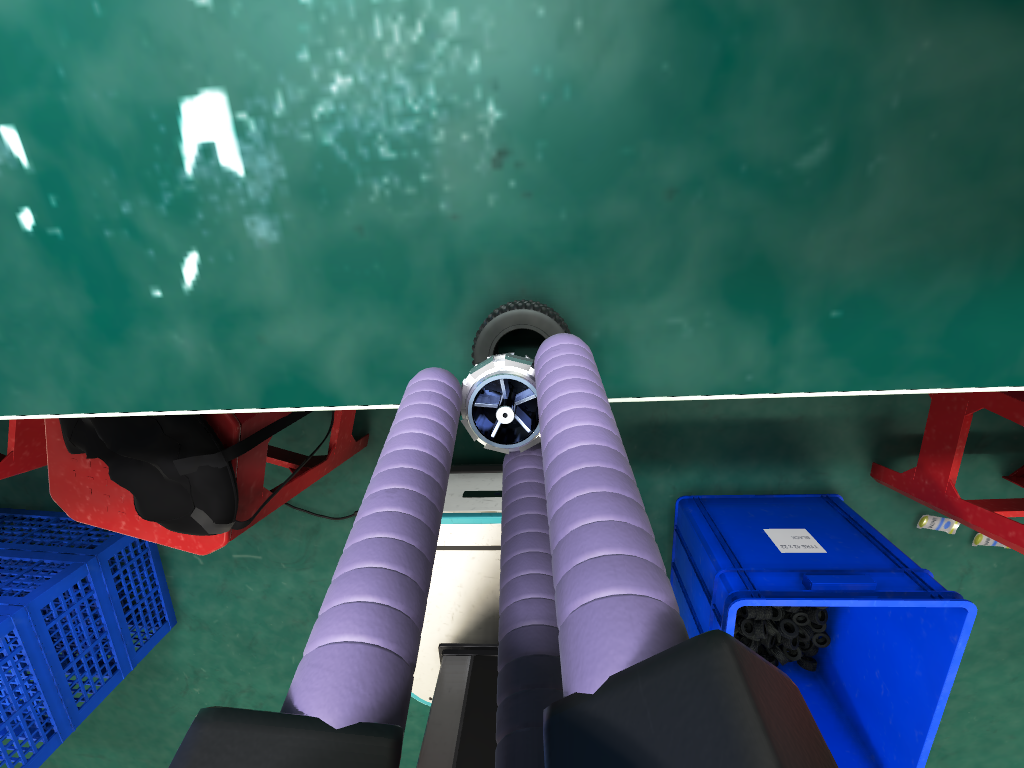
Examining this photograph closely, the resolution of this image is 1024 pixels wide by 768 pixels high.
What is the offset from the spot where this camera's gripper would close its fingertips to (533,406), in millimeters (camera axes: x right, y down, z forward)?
(8, 4, -1)

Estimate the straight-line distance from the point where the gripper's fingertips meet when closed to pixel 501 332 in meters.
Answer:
0.04

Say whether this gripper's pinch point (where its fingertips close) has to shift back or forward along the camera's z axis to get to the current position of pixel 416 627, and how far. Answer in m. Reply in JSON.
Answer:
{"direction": "back", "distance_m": 0.072}

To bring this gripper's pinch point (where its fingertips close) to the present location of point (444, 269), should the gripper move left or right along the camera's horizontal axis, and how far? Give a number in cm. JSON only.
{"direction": "left", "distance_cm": 2.8}

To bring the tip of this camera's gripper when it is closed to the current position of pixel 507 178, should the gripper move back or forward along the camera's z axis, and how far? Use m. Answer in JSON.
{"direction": "forward", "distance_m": 0.033}

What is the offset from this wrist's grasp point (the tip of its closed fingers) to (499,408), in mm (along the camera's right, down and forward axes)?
(-3, 3, -18)

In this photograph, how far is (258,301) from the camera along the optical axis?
0.642ft

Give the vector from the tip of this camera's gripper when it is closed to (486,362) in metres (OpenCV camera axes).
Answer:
(-0.007, -0.010, -0.011)

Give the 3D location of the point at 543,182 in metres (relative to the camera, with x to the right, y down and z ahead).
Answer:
(0.013, -0.080, 0.173)

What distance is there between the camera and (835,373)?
18.9 centimetres

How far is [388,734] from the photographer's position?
0.05 meters

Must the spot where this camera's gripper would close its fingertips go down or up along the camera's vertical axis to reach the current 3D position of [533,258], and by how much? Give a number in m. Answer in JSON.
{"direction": "up", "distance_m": 0.056}

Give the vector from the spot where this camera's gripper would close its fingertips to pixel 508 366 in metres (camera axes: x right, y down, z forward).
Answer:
(0.000, -0.009, -0.013)

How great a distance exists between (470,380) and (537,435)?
26 millimetres

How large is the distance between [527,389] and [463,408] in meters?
0.02

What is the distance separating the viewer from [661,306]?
0.18m

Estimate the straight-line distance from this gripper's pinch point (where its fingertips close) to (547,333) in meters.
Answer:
0.04

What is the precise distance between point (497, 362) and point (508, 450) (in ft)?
0.09

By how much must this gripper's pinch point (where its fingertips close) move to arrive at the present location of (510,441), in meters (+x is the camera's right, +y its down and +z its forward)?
(0.001, 0.014, -0.011)

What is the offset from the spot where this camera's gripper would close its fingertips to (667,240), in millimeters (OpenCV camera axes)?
(64, -62, 36)
